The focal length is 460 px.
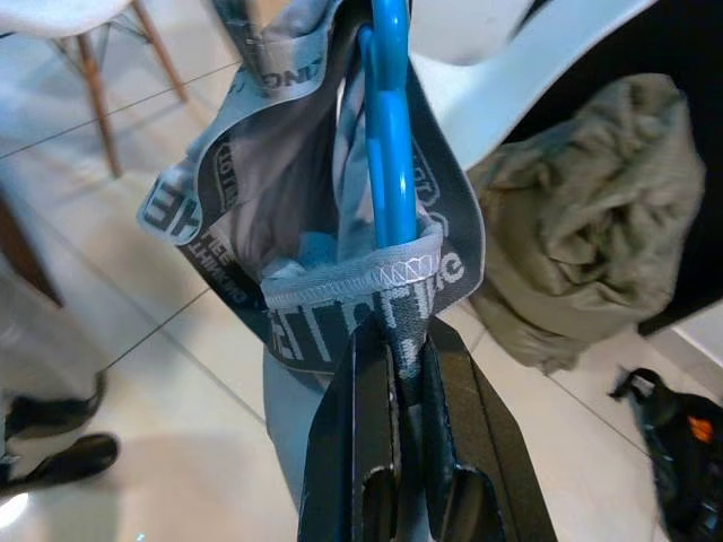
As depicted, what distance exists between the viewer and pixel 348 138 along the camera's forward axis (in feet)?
0.40

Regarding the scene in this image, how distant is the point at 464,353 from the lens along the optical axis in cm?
8.4

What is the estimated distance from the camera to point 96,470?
0.78m

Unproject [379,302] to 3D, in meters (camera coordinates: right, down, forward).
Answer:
(0.003, 0.008, 0.089)

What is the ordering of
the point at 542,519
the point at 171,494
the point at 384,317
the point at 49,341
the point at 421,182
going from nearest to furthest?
the point at 542,519 → the point at 384,317 → the point at 421,182 → the point at 49,341 → the point at 171,494

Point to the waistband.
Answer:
(340, 306)

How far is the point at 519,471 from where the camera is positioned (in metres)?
0.07

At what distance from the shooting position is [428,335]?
0.291 feet

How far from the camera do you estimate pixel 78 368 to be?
0.49 meters

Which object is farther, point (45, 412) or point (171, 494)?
point (171, 494)

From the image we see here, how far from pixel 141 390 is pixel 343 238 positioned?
0.92 metres

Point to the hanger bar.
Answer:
[392, 136]

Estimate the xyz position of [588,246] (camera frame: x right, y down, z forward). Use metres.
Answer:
(0.479, -0.033, 0.958)

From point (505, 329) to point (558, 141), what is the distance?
46.5cm

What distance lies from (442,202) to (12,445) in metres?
0.61

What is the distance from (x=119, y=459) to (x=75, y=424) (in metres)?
0.34

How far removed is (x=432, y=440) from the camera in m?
0.07

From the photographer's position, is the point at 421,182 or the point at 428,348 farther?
the point at 421,182

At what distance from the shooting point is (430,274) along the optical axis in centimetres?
8.8
